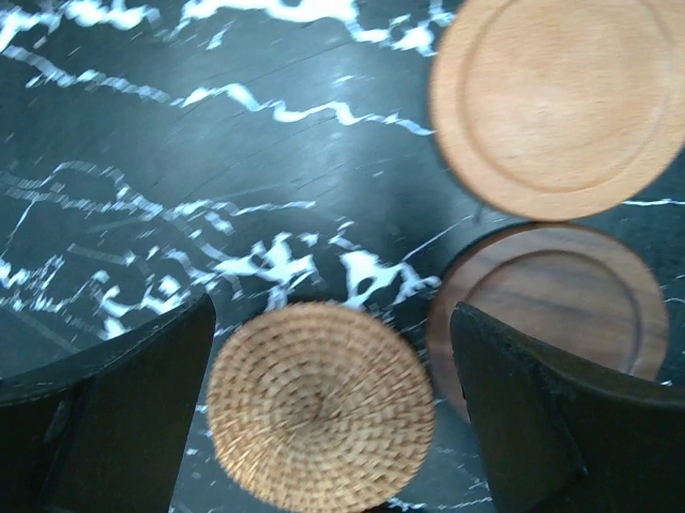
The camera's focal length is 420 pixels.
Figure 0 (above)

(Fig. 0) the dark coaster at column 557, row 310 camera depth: 16 centimetres
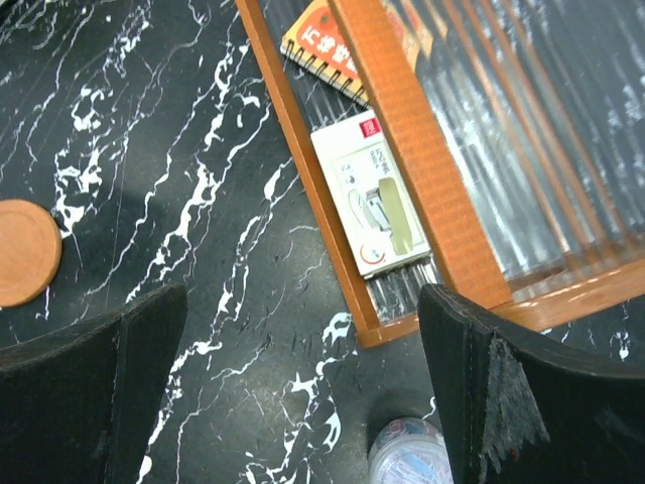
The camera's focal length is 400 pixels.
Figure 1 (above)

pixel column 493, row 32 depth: 32 centimetres
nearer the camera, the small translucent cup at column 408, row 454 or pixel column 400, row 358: the small translucent cup at column 408, row 454
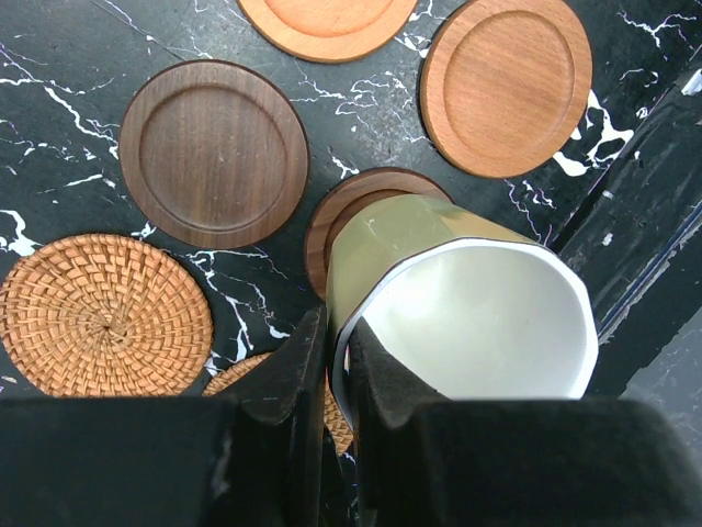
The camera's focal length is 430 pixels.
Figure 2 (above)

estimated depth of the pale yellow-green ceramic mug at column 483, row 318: 17 centimetres
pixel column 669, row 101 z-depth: 24 centimetres
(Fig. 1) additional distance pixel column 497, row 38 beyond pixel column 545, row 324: 18 centimetres
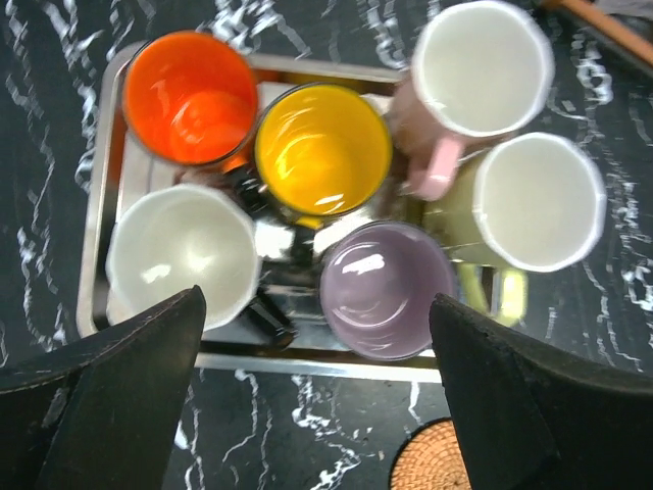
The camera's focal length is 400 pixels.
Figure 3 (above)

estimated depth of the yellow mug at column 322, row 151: 32 centimetres
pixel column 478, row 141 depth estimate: 24 centimetres
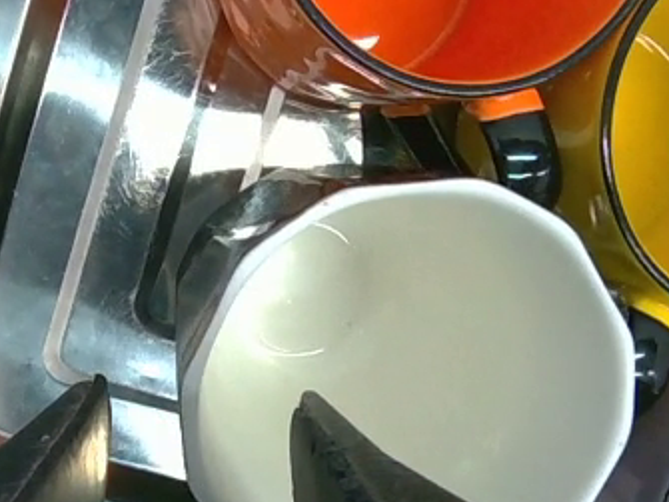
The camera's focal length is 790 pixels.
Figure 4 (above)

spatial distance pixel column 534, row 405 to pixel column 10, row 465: 11 centimetres
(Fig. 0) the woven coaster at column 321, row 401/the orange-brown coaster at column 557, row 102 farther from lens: the woven coaster
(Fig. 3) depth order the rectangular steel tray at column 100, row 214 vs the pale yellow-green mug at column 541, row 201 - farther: the rectangular steel tray
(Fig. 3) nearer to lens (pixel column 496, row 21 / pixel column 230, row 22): pixel column 496, row 21
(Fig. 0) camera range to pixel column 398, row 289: 17 centimetres
